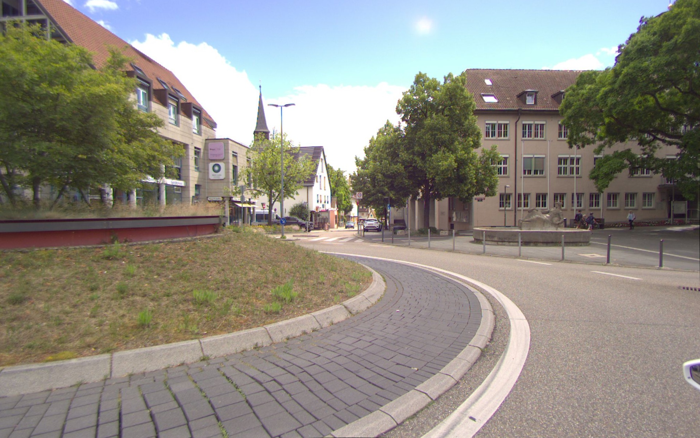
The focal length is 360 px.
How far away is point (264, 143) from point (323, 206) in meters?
19.4

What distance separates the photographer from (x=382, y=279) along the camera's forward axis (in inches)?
322

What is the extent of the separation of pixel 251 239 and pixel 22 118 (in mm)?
4316

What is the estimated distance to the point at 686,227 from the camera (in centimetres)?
2717

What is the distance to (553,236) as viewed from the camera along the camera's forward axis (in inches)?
716

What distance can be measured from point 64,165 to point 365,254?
31.5 ft

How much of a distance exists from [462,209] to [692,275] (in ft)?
95.3

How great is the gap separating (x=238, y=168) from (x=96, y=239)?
92.9 feet

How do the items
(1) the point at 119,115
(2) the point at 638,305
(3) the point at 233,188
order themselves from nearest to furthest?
1. (2) the point at 638,305
2. (1) the point at 119,115
3. (3) the point at 233,188

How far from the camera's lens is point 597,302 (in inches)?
263

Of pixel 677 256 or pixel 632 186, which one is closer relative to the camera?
pixel 677 256

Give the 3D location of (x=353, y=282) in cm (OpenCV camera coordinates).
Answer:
(2, 111, 685)

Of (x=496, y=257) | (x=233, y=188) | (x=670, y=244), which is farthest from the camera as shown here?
(x=233, y=188)

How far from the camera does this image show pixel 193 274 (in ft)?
17.4

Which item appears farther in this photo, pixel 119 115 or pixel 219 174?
pixel 219 174

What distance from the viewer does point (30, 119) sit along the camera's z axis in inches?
232

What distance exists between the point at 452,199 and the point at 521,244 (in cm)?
2544

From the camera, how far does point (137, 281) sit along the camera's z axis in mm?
4729

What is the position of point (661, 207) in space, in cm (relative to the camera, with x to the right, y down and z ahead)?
(3243, -148, 3774)

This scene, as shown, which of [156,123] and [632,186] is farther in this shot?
[632,186]

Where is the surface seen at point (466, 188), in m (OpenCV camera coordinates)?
(8.66, -2.44, 27.28)

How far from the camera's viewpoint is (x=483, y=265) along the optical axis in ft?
37.3

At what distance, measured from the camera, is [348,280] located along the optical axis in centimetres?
698
